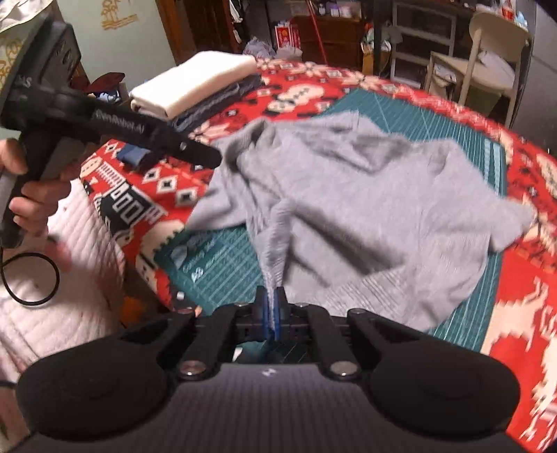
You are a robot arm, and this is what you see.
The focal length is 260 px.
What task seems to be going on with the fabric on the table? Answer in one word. Folding
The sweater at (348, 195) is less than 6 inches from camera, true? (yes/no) No.
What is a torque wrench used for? It is used to tighten a bolt or nut to a specific torque.
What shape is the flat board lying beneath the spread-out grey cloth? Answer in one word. Rectangular
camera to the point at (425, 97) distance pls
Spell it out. Sixteen inches.
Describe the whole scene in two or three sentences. A grey piece of fabric is spread over a green gridded mat on a table with a red patterned covering, and a dark gripper reaches in from the bottom of the view. On the left, a person's hand holds a black device near a stack of folded white and dark cloths. A light wooden chair and some shelving are visible in the background.
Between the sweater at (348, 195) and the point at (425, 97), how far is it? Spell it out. Fourteen inches.
